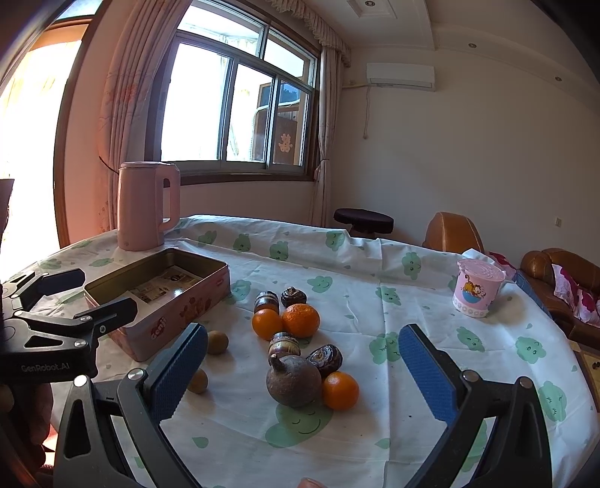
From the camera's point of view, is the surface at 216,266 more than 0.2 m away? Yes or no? yes
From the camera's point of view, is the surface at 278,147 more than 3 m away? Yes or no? no
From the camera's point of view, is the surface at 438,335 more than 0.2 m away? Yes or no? yes
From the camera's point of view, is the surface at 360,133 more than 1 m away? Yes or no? yes
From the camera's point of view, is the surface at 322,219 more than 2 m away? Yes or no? yes
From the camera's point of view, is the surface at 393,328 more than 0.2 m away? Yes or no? yes
